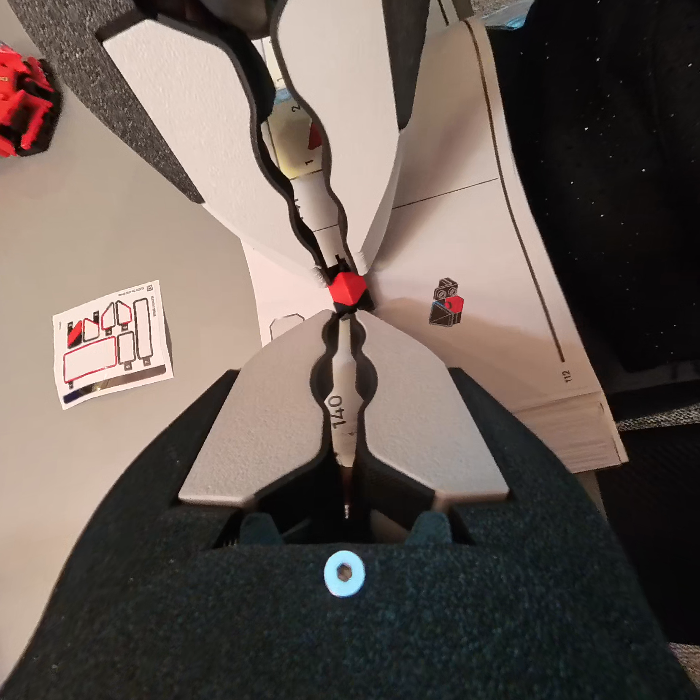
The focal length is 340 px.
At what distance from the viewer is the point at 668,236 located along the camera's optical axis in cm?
17.5

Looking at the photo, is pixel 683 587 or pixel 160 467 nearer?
pixel 160 467

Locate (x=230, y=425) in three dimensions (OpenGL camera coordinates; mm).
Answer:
(-28, -17, -79)

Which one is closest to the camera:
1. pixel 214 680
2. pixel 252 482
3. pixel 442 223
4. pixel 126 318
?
pixel 214 680

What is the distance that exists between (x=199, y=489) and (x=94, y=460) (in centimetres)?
14.4

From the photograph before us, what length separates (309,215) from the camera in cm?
16.0

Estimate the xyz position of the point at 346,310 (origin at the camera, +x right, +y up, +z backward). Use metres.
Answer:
(-0.002, 0.017, -0.145)

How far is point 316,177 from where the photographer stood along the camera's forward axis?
0.534ft

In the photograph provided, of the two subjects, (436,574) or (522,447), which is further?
(522,447)

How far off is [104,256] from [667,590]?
0.320 meters

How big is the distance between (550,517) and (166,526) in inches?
2.67

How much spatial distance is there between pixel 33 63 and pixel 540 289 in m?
0.318

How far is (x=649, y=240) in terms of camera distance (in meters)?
0.180

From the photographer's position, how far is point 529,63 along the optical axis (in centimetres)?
20.3

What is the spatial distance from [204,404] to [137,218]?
0.154 meters

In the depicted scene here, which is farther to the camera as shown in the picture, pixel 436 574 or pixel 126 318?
pixel 126 318

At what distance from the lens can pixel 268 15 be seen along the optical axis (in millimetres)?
94

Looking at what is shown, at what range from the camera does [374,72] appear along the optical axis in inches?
3.36

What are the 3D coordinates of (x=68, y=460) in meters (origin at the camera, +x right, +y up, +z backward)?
(-0.142, -0.055, -0.171)

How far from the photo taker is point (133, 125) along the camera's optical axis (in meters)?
0.087

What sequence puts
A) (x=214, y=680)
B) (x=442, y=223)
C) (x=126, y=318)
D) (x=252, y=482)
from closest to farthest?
(x=214, y=680), (x=252, y=482), (x=442, y=223), (x=126, y=318)

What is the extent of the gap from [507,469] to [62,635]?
0.077 meters

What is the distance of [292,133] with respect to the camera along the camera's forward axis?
0.169m
